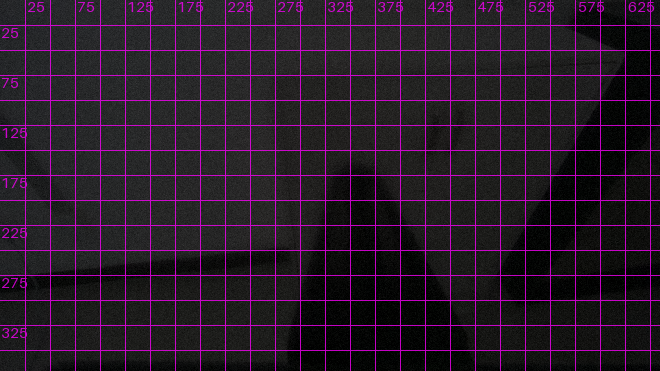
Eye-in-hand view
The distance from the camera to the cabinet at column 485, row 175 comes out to 23 inches.
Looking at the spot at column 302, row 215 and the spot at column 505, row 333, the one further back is the spot at column 505, row 333.
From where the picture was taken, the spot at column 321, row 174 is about 20 inches away.
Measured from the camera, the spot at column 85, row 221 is 33 inches away.
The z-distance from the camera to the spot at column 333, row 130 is 18 inches.
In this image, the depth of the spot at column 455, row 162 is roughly 22 inches.
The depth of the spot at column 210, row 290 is 39 inches.
